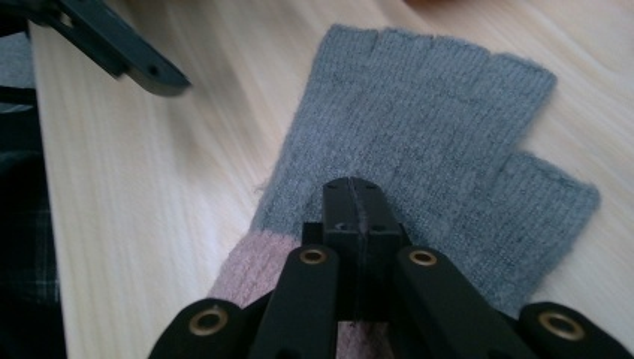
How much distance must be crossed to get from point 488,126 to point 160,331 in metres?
0.143

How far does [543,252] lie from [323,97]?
99 mm

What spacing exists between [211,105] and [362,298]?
4.46 inches

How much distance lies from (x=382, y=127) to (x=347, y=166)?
0.071 ft

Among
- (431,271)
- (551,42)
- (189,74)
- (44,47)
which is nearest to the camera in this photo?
(431,271)

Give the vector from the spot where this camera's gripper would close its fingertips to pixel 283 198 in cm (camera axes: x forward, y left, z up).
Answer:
(1.4, 2.2, -0.1)

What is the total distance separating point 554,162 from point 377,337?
0.089 meters

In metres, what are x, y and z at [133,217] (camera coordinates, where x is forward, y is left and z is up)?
(0.135, 0.076, -0.016)

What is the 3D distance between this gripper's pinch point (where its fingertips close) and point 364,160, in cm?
2.2

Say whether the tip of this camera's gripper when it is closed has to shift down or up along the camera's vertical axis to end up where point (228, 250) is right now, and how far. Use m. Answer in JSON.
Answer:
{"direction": "down", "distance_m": 0.020}

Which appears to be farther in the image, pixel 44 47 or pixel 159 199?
pixel 44 47

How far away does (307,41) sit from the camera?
15.5 cm

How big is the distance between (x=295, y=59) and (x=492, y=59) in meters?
0.086

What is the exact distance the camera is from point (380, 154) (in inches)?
5.00

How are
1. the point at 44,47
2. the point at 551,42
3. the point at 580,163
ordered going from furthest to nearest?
the point at 44,47
the point at 551,42
the point at 580,163

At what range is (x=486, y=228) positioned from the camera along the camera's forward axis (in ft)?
0.361

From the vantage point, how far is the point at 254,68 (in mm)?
154

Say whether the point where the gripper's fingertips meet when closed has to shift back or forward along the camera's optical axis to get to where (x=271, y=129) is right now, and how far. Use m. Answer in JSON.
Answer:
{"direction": "forward", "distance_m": 0.027}

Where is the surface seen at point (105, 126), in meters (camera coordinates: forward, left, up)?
(0.157, 0.103, 0.026)

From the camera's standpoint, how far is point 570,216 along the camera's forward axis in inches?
4.24

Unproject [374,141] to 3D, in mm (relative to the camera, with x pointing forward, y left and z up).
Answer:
(130, -23, 15)

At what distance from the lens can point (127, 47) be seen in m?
0.105

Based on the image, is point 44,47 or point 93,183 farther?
point 44,47

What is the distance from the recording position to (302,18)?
0.162m

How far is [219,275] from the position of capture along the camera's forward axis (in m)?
0.119

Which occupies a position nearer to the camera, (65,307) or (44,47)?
(65,307)

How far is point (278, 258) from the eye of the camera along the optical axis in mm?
113
